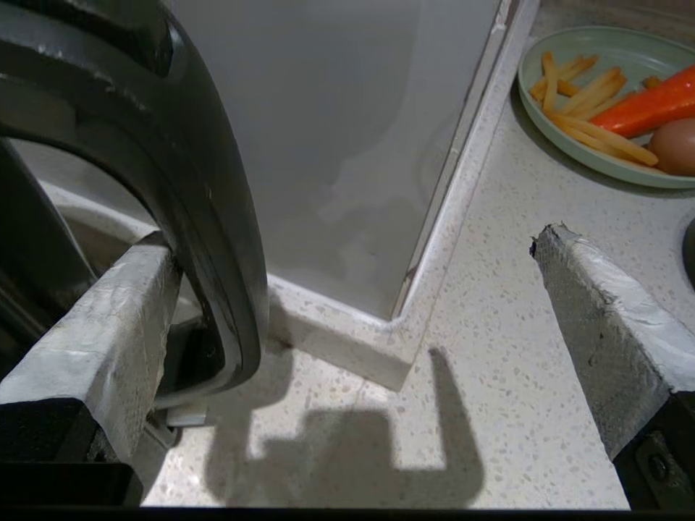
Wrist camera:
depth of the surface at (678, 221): 353 mm.
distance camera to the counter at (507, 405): 262 mm.
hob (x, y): Not found.
